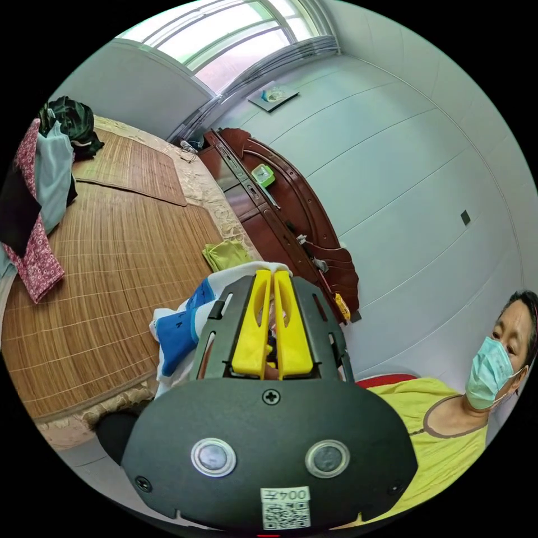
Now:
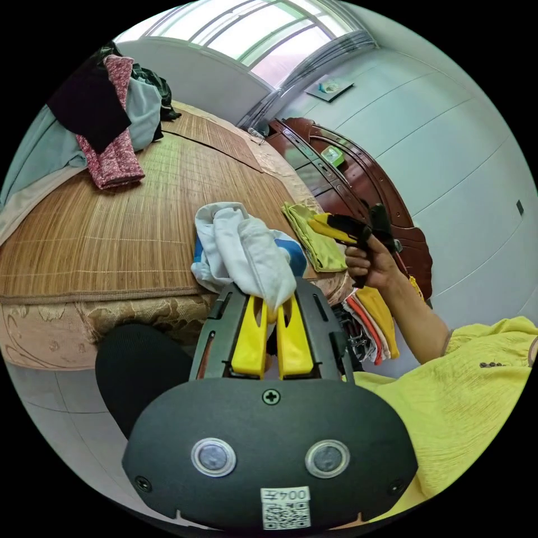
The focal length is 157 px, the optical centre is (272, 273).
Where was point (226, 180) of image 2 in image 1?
[141, 237]
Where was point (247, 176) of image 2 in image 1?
[166, 220]
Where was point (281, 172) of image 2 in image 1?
[208, 197]
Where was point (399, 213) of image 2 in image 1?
[325, 234]
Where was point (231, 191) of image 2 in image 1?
[146, 253]
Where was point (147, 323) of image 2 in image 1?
[115, 412]
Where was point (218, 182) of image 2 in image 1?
[133, 244]
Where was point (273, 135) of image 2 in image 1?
[206, 149]
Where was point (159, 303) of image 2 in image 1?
[117, 398]
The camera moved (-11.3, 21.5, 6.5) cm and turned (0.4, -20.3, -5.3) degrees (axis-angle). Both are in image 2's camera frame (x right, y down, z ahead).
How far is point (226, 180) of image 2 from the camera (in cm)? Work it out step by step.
In image 1: (141, 237)
Lens distortion: too large to triangulate
Depth: about 58.2 cm
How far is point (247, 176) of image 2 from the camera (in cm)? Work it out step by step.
In image 1: (166, 220)
Lens distortion: too large to triangulate
Depth: about 73.7 cm
